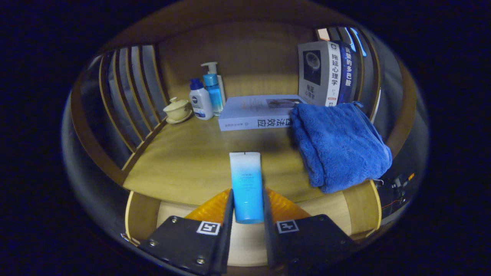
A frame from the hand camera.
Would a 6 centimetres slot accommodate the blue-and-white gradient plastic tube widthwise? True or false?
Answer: true
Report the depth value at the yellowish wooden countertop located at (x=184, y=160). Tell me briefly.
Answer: 21.8 centimetres or so.
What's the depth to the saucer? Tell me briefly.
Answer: Estimated at 33.2 centimetres.
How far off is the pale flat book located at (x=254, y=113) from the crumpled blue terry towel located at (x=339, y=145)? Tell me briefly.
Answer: My estimate is 19.5 centimetres.
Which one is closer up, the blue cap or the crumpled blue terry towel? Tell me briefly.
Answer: Closer: the crumpled blue terry towel
